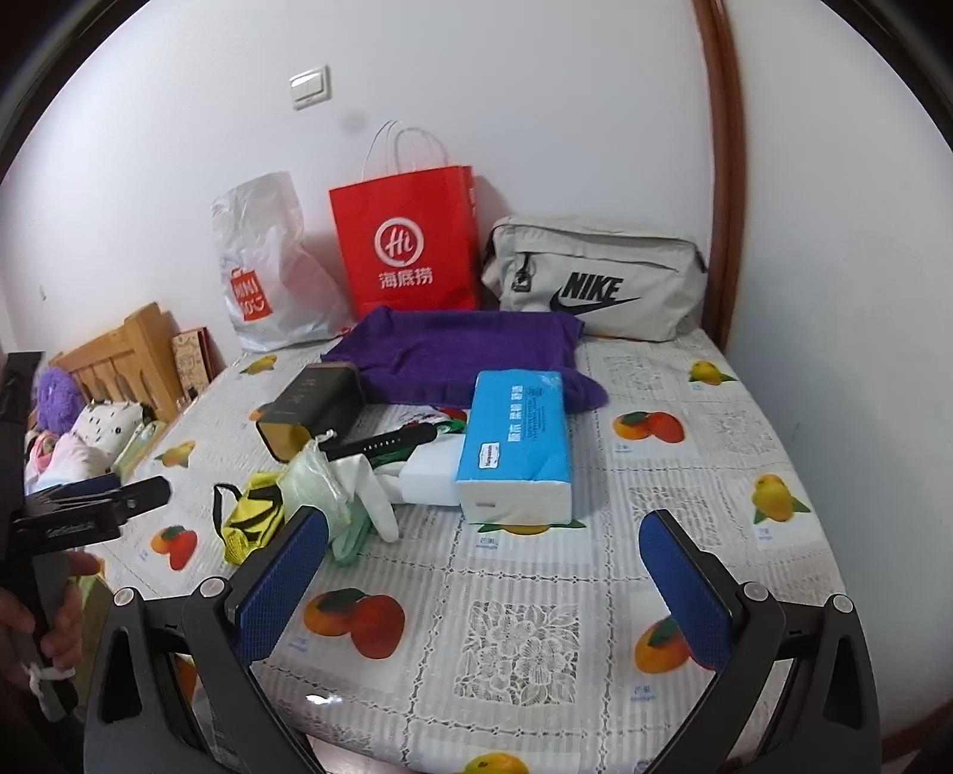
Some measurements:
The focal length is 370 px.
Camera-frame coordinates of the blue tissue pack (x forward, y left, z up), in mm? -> (269, -22, -52)
